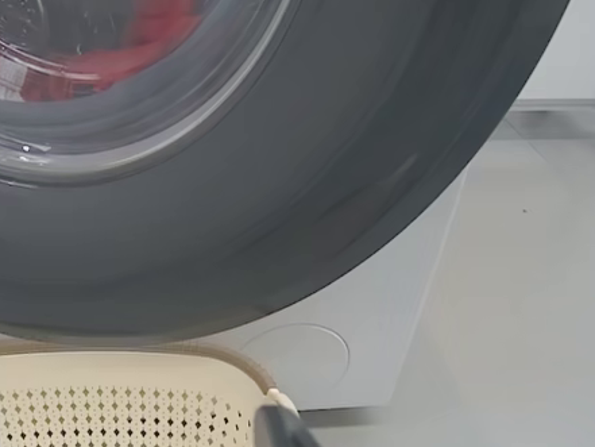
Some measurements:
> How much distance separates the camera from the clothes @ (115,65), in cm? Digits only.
45
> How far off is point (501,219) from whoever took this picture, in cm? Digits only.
105
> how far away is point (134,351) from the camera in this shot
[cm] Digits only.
50
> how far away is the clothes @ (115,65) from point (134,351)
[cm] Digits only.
21
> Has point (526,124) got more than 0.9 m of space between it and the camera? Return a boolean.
true
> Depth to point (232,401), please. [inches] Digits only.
20
